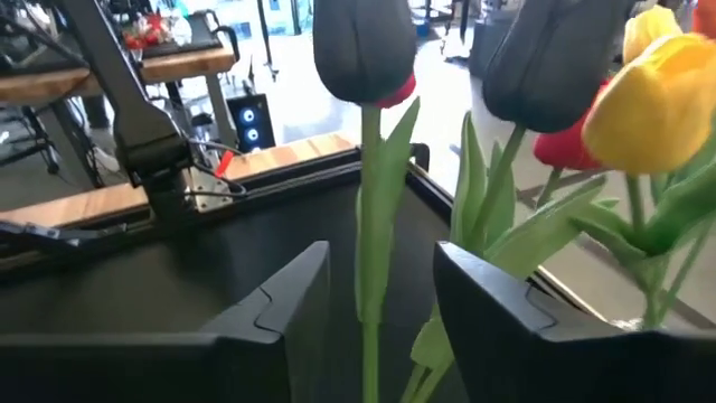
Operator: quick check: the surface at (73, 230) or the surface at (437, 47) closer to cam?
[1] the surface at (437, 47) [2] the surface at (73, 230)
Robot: [2] the surface at (73, 230)
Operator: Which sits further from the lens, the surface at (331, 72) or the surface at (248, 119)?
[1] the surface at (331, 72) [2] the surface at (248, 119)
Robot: [2] the surface at (248, 119)
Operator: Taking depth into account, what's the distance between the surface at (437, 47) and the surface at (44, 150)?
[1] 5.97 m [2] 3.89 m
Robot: [2] 3.89 m
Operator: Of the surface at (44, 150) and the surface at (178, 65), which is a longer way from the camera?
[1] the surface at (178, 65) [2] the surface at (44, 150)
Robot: [2] the surface at (44, 150)
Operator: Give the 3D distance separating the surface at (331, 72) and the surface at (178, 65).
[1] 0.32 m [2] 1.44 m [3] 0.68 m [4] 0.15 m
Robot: [2] 1.44 m
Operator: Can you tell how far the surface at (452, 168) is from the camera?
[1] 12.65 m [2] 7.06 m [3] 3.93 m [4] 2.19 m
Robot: [4] 2.19 m
